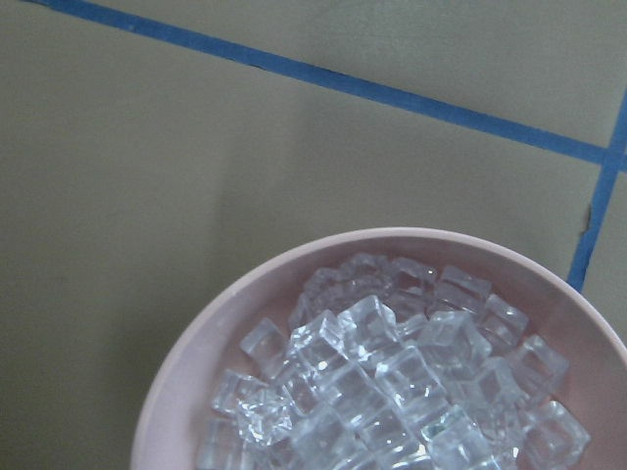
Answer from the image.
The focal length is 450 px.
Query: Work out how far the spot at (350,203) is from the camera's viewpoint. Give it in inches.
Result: The spot at (350,203) sits about 10.3 inches away.
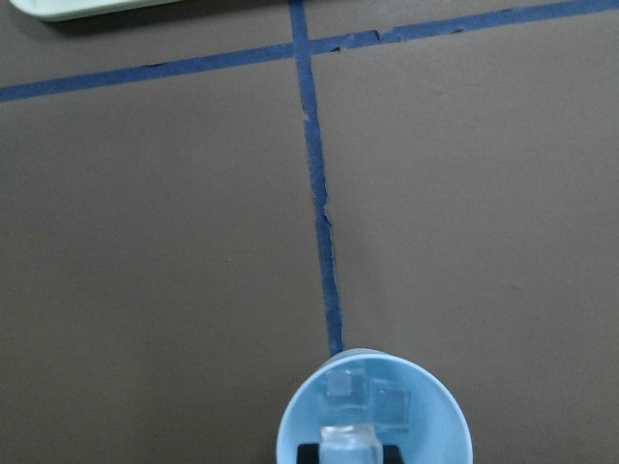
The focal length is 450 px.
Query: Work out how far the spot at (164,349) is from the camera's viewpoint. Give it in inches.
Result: The spot at (164,349) sits about 10.6 inches away.
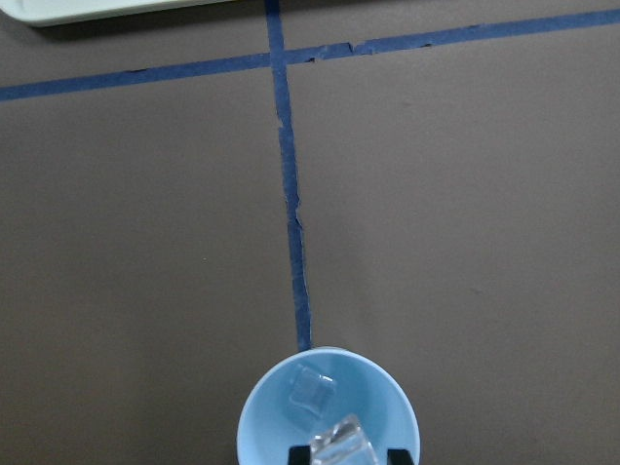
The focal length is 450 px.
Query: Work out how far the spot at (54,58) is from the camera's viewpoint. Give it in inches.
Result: The spot at (54,58) sits about 12.0 inches away.
